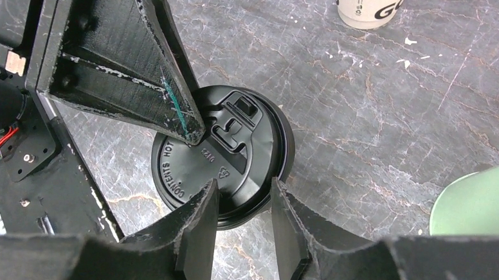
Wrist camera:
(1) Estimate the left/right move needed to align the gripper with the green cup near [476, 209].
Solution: Right by 14.2 centimeters
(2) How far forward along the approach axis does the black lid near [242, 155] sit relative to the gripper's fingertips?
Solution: 1.9 centimeters
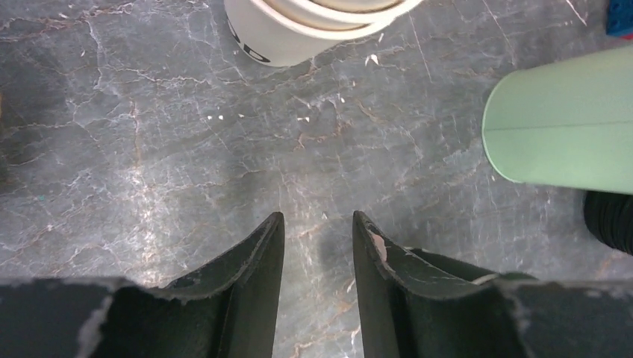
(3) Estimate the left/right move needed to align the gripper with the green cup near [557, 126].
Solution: Right by 17.0 centimeters
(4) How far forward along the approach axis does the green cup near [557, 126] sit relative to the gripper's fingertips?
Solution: 9.2 centimeters
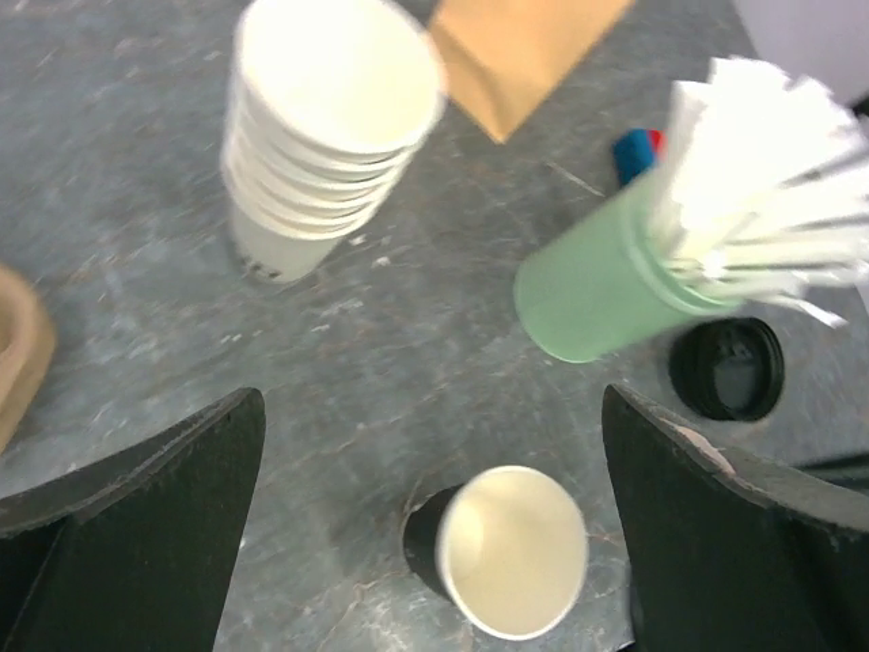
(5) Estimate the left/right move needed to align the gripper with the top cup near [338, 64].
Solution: Left by 4.1 centimeters
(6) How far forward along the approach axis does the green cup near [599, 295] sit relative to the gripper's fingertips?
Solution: 19.4 centimeters
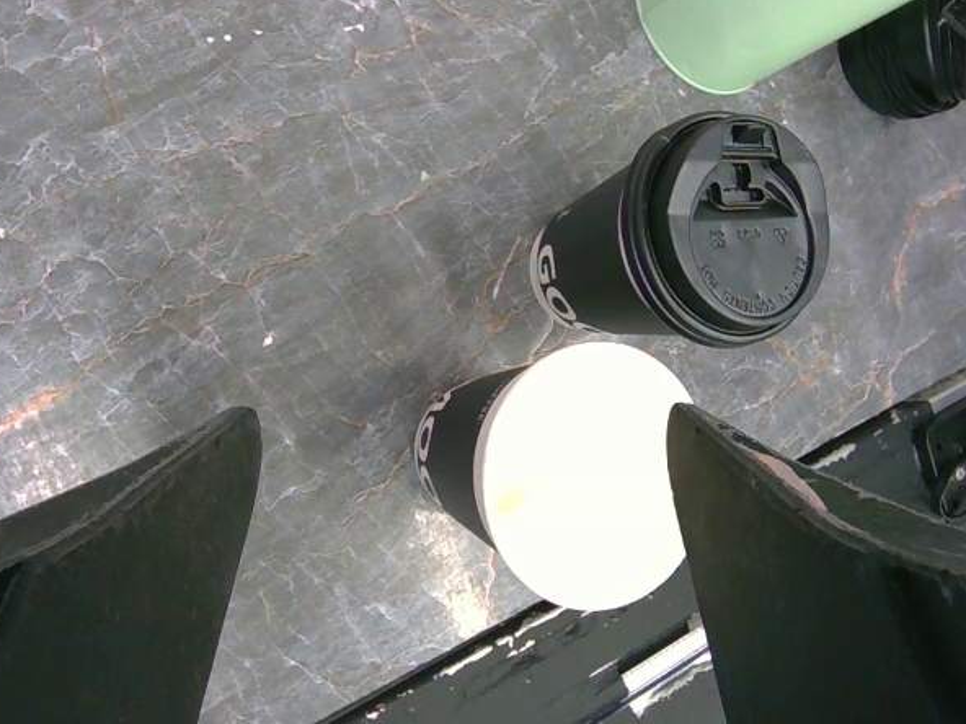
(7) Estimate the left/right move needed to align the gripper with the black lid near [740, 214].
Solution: Right by 10.2 centimeters
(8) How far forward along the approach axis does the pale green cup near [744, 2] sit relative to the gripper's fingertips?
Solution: 25.9 centimeters
